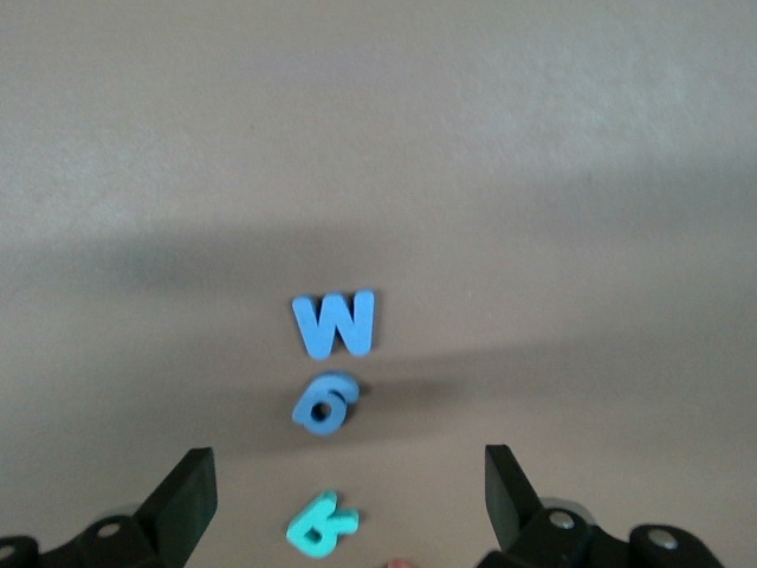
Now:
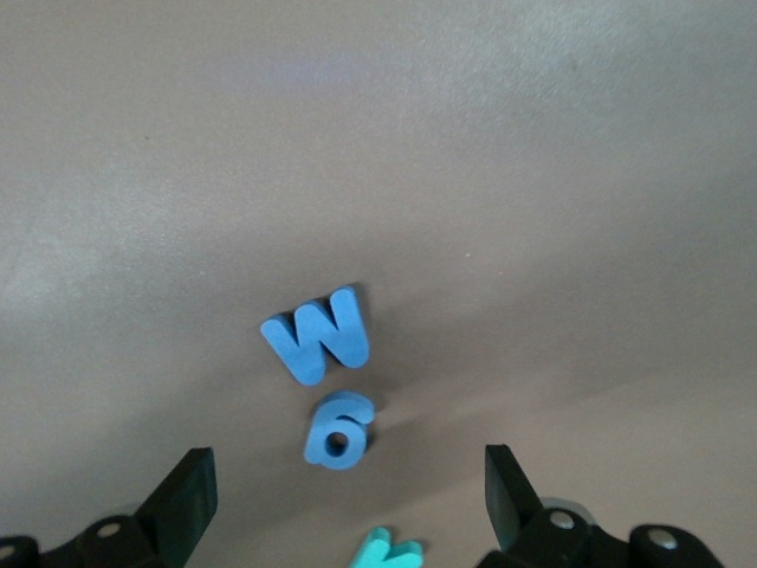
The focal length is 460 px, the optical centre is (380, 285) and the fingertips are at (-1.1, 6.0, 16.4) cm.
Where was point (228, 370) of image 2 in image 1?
[253, 327]
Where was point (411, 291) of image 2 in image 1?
[419, 310]
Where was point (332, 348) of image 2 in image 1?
[344, 335]
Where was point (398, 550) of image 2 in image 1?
[341, 512]
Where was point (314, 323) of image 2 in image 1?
[336, 311]
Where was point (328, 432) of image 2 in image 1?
[317, 400]
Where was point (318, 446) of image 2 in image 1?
[305, 409]
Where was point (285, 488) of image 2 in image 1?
[265, 436]
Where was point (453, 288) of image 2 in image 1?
[455, 317]
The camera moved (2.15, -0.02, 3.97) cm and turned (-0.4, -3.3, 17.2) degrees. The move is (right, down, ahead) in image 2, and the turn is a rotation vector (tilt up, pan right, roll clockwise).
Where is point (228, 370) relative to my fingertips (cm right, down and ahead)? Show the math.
Same point in image 1: (253, 327)
Lens distortion: small
Without the rotation = (253, 327) rotated by (0.4, 3.3, -17.2) degrees = (298, 355)
Disparity in x = 298 - 228 = 70 px
Pixels from centre = 298 - 380 = -82 px
Depth = (focal length * move right - pixels from centre * move ahead) / disparity = (460 * 2.15 - (-82) * 3.97) / 70 = (989 - (-325.54)) / 70 = 1314.54 / 70 = 18.8 cm
Right of the camera = (x - centre x) * depth / focal length = (228 - 380) * 18.8 / 460 = -6.2 cm
Down from the camera = (y - centre y) * depth / focal length = (370 - 285) * 18.8 / 460 = 3.5 cm
From the fingertips = (right, down, depth) - fingertips = (-6.2, 3.5, 18.8) - (-1.1, 6.0, 16.4) = (-5.1, -2.5, 2.4) cm
Between the fingers? no
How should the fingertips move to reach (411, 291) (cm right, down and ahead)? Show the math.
Same point in image 1: (419, 310)
Lens distortion: small
Without the rotation = (419, 310) rotated by (0.4, 3.3, -17.2) degrees = (451, 290)
Disparity in x = 451 - 411 = 40 px
Pixels from centre = 451 - 380 = 71 px
Depth = (focal length * move right - pixels from centre * move ahead) / disparity = (460 * 2.15 - 71 * 3.97) / 40 = (989 - 281.87) / 40 = 707.13 / 40 = 17.7 cm
Right of the camera = (x - centre x) * depth / focal length = (411 - 380) * 17.7 / 460 = 1.2 cm
Down from the camera = (y - centre y) * depth / focal length = (291 - 285) * 17.7 / 460 = 0.2 cm
From the fingertips = (right, down, depth) - fingertips = (1.2, 0.2, 17.7) - (-1.1, 6.0, 16.4) = (2.3, -5.8, 1.3) cm
Between the fingers? no
